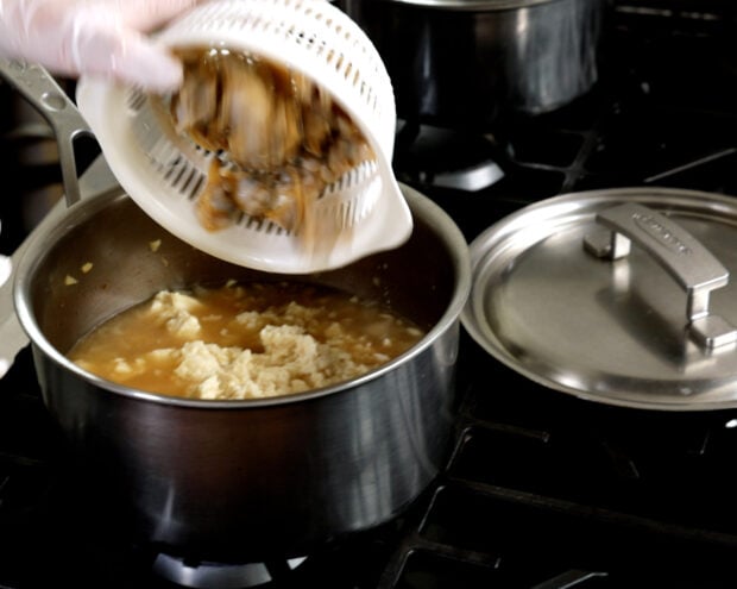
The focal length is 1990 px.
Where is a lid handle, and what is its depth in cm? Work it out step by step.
Pixel: (672, 259)
Edge pixels: (609, 208), (736, 329)
Span in the image = √((736 − 609)² + (329 − 208)²) = 175 px
Physical span ≈ 7.9 cm
Distance from the camera = focal length × physical span ÷ span in the image = 1990 × 7.9 ÷ 175 = 89.8 cm
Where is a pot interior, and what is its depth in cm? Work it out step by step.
Pixel: (155, 262)
Edge pixels: (19, 273), (461, 265)
Span in the image = √((461 − 19)² + (273 − 265)²) = 442 px
Physical span ≈ 20.3 cm
Distance from the camera = focal length × physical span ÷ span in the image = 1990 × 20.3 ÷ 442 = 91.4 cm
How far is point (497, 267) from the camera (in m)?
0.962
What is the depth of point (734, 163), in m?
1.056
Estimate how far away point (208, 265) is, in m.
0.958
